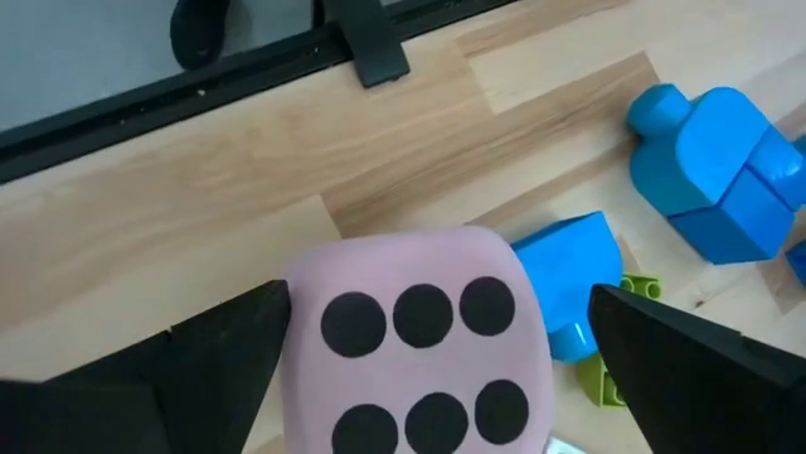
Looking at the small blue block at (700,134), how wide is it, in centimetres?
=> Approx. 6.1 centimetres
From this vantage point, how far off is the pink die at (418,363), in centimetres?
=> Approx. 10.8 centimetres
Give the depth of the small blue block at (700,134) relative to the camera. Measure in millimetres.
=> Approx. 203 millimetres
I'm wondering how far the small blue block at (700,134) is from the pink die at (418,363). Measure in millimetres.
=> Approx. 193 millimetres
